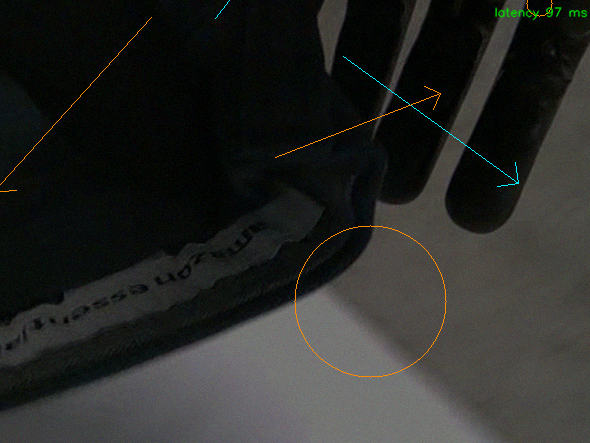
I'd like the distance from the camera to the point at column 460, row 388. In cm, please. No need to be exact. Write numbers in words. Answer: Fifty-one centimetres.
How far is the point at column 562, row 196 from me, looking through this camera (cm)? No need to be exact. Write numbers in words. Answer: Forty-seven centimetres.
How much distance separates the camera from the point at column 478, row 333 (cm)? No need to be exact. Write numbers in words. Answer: Fifty-one centimetres.
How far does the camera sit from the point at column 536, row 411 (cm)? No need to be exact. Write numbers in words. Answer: Forty-nine centimetres.
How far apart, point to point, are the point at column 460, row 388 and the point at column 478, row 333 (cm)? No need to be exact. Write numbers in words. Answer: Five centimetres.
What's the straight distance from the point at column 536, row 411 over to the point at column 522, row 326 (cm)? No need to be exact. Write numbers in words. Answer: Eight centimetres.
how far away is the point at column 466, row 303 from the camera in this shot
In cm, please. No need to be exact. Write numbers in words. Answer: Fifty-one centimetres.
